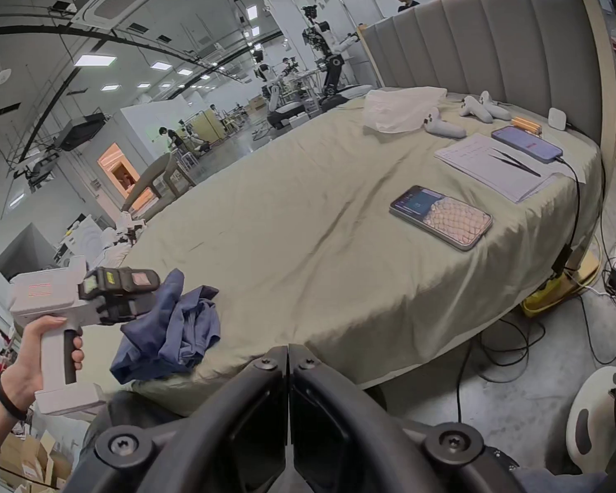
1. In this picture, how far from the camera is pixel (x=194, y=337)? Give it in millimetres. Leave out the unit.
309
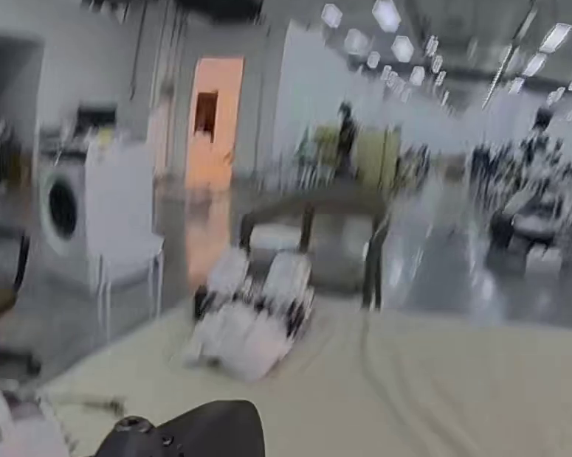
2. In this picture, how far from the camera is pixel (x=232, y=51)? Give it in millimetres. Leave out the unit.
7350
